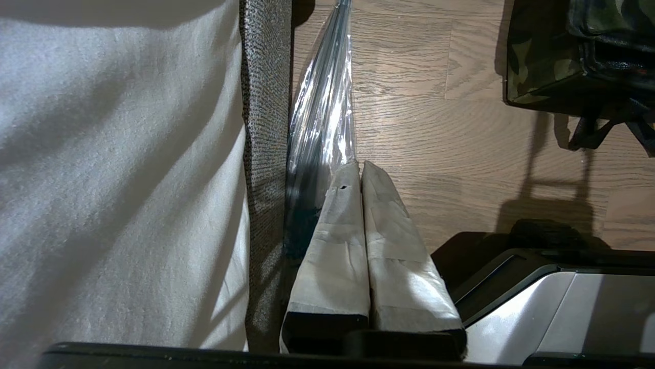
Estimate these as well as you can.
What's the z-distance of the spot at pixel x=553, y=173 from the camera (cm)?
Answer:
around 58.6 centimeters
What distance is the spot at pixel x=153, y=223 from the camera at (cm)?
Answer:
around 14.3 centimeters
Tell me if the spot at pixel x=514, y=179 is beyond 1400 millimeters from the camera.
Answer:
no
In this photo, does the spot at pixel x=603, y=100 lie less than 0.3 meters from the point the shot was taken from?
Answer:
no
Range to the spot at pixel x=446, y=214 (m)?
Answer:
around 0.601 meters
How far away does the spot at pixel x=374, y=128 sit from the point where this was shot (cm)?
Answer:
around 58.4 centimeters
